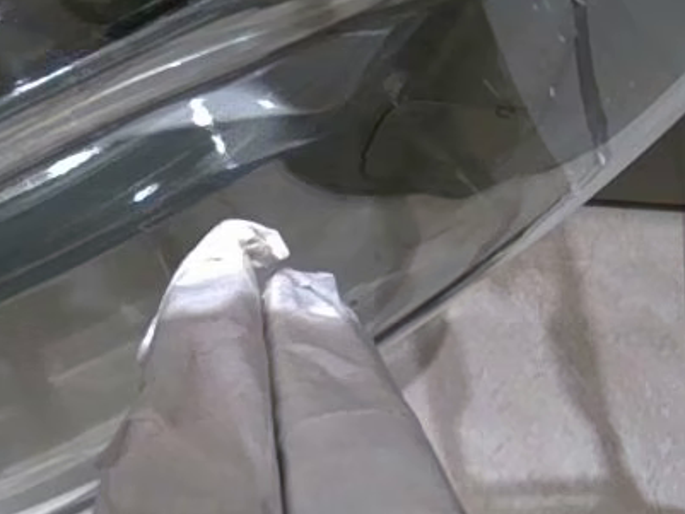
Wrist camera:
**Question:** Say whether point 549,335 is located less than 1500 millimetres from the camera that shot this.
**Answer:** yes

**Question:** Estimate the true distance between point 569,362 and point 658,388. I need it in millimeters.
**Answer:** 62 millimetres

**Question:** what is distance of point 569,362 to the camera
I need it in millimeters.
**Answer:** 802 millimetres

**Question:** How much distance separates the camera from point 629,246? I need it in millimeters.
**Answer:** 841 millimetres

